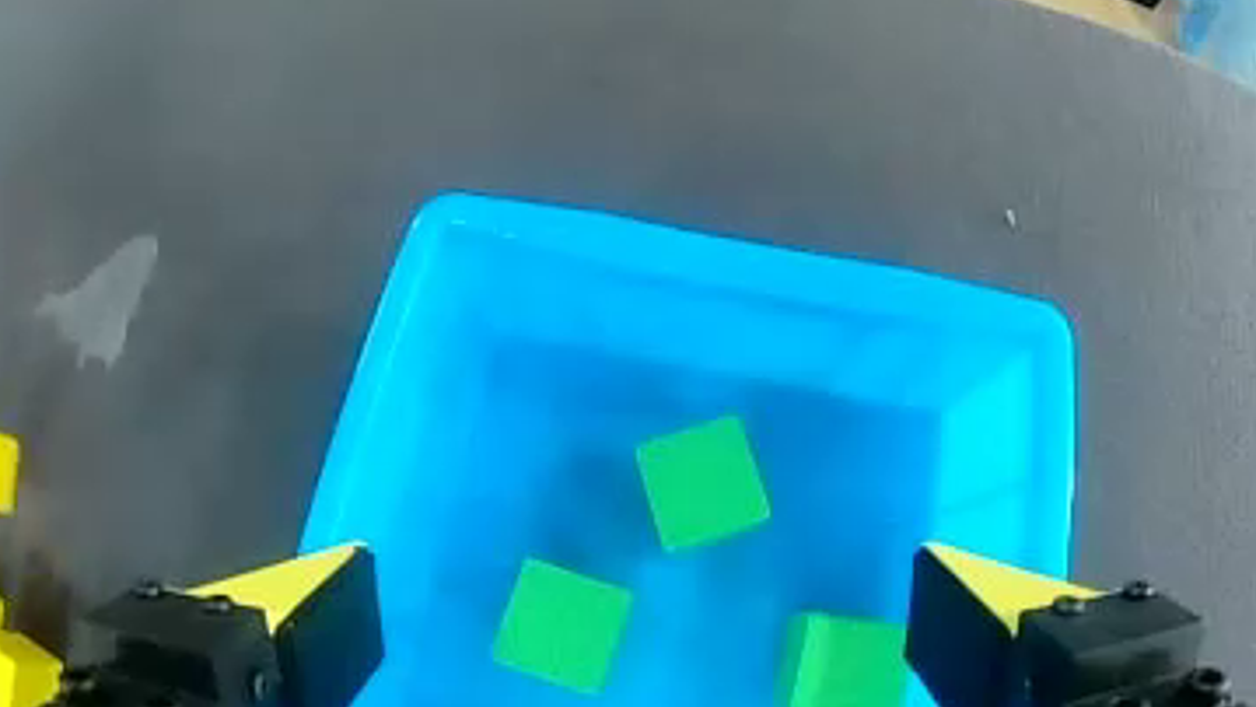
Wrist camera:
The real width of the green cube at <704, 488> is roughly 2.9 cm.
